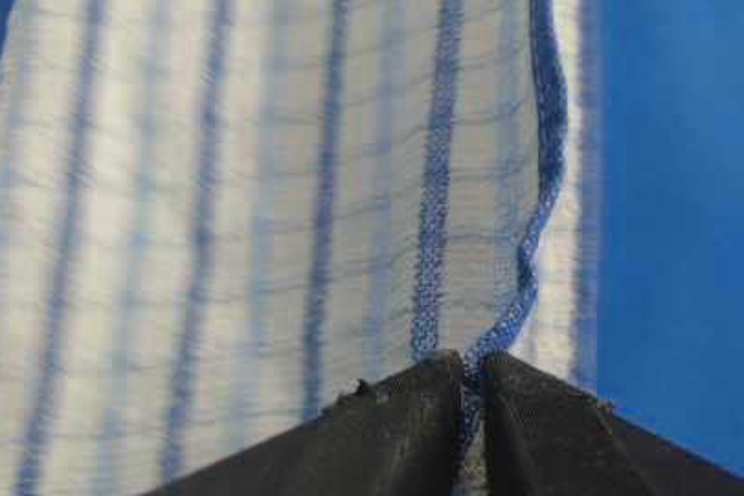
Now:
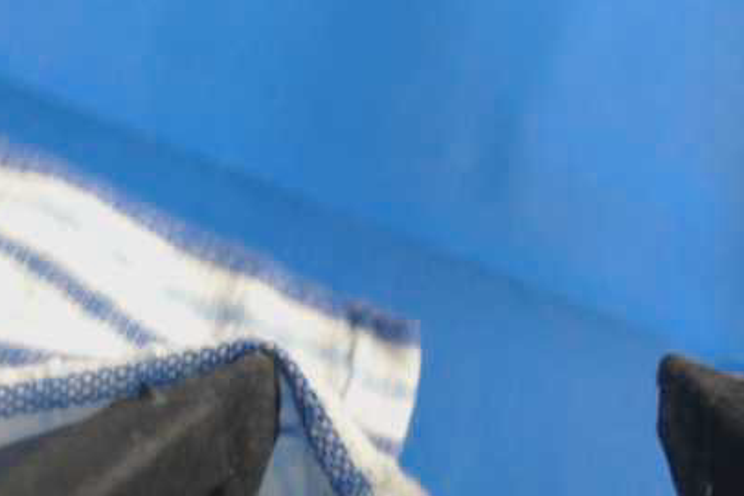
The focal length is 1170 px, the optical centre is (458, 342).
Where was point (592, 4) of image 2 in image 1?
out of view
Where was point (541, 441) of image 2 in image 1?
out of view
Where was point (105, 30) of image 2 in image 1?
out of view
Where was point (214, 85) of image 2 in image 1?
out of view
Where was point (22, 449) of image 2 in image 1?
on the gripper
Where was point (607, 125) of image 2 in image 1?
out of view
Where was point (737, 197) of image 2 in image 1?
out of view
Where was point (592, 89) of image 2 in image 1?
out of view
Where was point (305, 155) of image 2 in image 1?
out of view
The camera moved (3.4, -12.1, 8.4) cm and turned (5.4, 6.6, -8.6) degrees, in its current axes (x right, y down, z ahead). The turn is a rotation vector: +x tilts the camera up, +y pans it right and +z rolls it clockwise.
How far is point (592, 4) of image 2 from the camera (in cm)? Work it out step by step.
Match in image 1: out of view, so can't triangulate
Depth by eye ~ 36.9 cm
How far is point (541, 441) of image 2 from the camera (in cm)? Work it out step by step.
Match in image 1: out of view, so can't triangulate
Depth by eye ~ 29.2 cm
